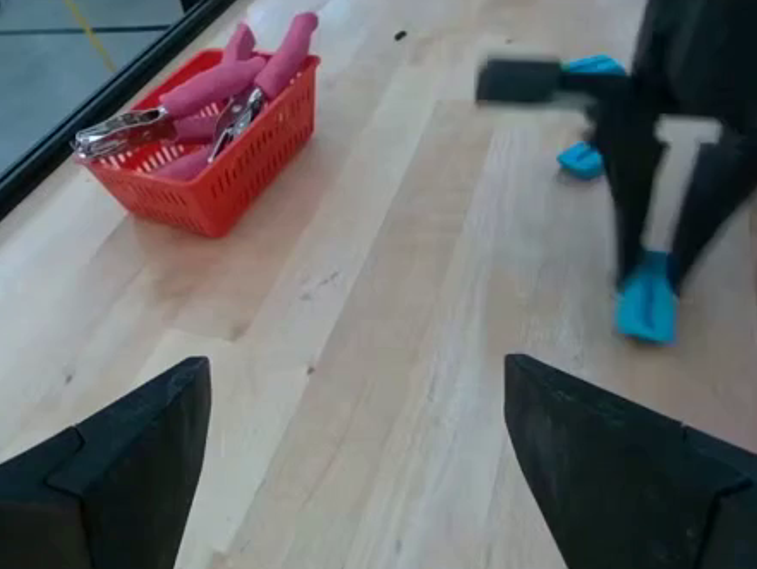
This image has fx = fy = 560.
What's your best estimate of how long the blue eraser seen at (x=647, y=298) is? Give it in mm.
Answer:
I'd guess 41 mm.
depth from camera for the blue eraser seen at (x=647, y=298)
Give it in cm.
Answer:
Estimated at 24.8 cm.
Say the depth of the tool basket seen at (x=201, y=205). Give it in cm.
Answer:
Roughly 33.3 cm.
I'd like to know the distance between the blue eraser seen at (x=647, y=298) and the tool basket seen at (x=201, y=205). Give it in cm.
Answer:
roughly 23.7 cm
